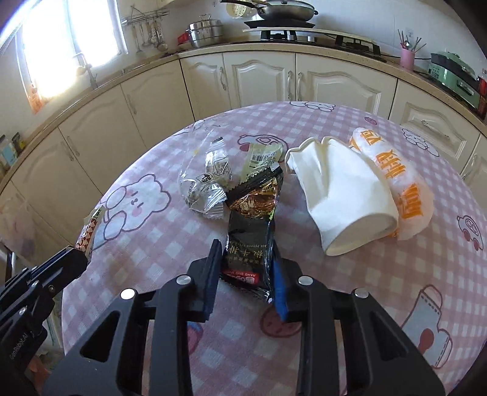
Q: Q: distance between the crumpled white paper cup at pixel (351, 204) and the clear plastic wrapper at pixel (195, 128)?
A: 0.238 m
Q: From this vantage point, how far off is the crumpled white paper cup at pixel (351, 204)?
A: 0.091 m
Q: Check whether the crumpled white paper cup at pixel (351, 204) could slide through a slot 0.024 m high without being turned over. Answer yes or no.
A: No
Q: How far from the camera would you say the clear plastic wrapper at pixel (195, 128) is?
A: 0.259 m
